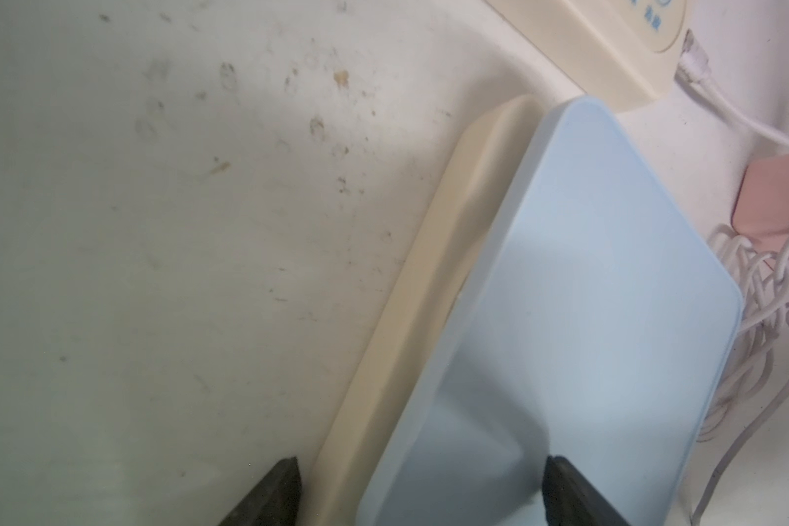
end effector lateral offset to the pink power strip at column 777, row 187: 192 millimeters right
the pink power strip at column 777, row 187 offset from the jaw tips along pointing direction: 121 millimeters
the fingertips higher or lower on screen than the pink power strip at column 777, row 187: lower
